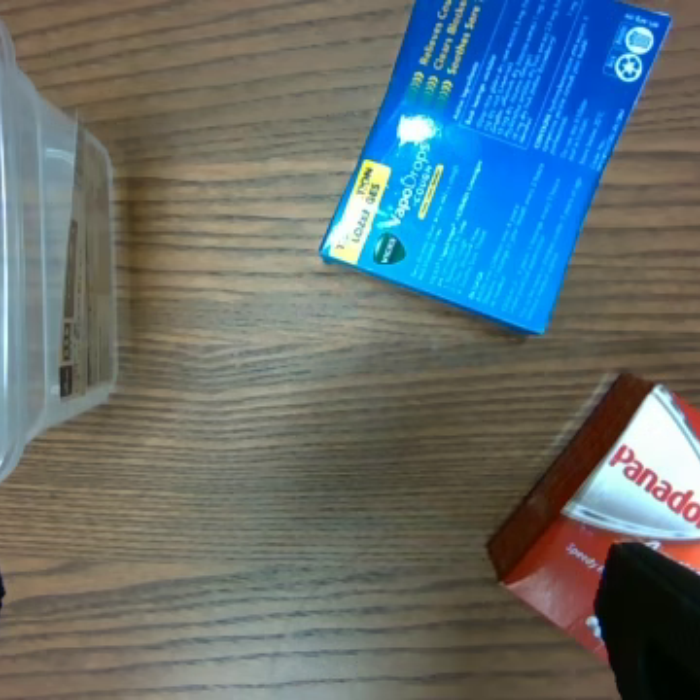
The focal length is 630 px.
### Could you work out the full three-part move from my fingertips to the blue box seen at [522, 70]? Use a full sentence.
Relative to the gripper's fingertips, the blue box seen at [522, 70] is positioned 3.0 in to the right, 2.7 in up and 6.2 in forward.

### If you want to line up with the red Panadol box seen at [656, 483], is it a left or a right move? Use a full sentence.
The side of the gripper that the red Panadol box seen at [656, 483] is on is the right.

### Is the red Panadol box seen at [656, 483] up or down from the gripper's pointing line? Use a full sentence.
For pointing at the red Panadol box seen at [656, 483], the required vertical shift in the gripper frame is down.

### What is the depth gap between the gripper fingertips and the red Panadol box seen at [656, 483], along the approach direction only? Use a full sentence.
The forward distance from the fingertips along the gripper's axis to the red Panadol box seen at [656, 483] is 4.0 in.

